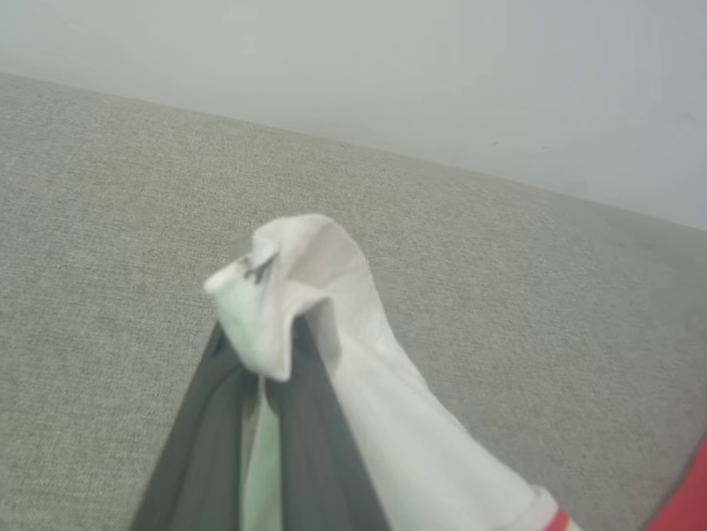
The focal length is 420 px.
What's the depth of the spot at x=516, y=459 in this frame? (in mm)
191 millimeters

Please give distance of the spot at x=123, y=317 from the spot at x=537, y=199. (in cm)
35.1 centimeters

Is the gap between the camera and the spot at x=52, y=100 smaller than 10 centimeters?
no

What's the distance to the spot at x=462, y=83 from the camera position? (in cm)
53.1 centimeters

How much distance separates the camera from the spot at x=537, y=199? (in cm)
39.5 centimeters

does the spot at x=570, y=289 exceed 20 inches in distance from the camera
no

